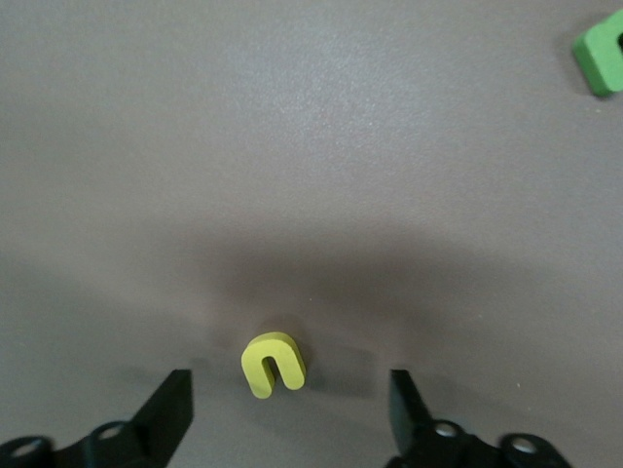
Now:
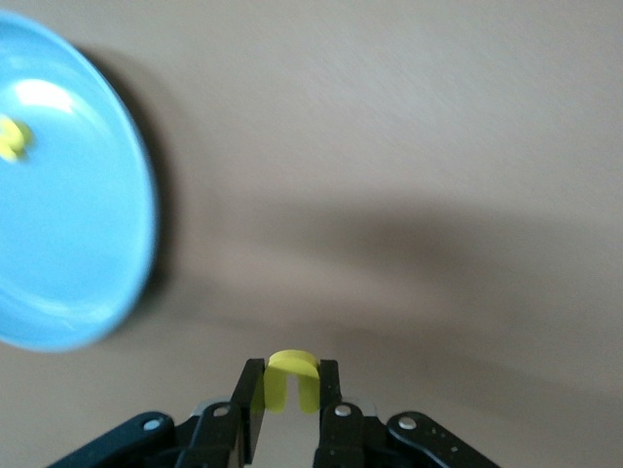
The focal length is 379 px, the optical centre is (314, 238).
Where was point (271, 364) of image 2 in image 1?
moved
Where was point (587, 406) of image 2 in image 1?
[422, 260]
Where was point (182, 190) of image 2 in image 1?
out of view
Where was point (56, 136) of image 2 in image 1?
out of view
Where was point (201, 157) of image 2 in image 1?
out of view
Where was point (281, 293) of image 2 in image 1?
[28, 89]
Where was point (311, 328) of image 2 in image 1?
[69, 144]
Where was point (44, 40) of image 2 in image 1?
out of view
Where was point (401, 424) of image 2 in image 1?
on the gripper
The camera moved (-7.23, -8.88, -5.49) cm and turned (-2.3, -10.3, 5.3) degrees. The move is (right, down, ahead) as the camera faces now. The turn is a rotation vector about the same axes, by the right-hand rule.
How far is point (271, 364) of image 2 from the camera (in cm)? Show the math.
Same point in image 1: it moved, so can't triangulate
Depth ≈ 14.9 cm
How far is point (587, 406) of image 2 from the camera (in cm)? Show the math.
Same point in image 1: (422, 260)
Lens distortion: small
With the camera's turn undone = (422, 260) rotated by (2.3, 10.3, -5.3) degrees = (501, 232)
Shift in y = 232 - 406 = -174 px
Pixels from centre = 232 - 238 = -6 px
Depth = (focal length · move down - pixels from centre · move ahead) / shift = (379 · (-8.88) - (-6) · (-5.49)) / (-174) = (-3365.52 - 32.94) / (-174) = -3398.46 / (-174) = 19.5 cm
